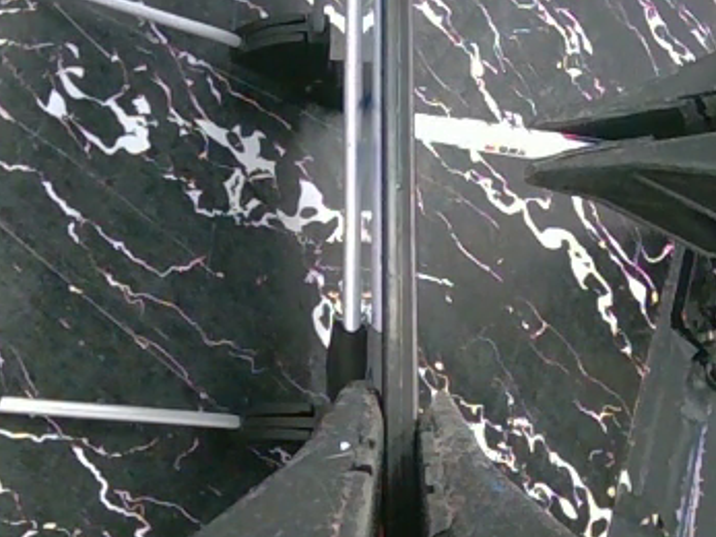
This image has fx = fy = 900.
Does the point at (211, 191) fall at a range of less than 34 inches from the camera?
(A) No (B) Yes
B
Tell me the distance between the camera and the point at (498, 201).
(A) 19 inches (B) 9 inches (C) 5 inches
A
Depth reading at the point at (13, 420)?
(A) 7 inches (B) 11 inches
B
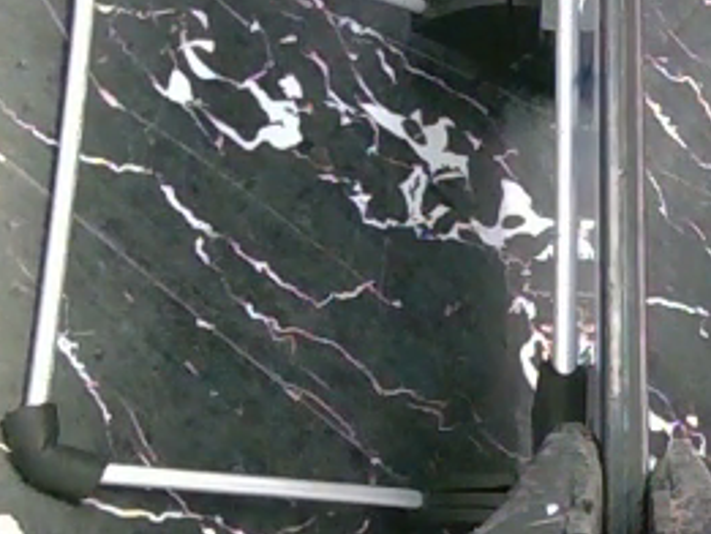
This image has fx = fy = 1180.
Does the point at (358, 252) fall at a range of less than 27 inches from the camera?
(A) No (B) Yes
B
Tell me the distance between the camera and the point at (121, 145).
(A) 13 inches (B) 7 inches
A
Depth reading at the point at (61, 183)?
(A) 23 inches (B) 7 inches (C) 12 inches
C
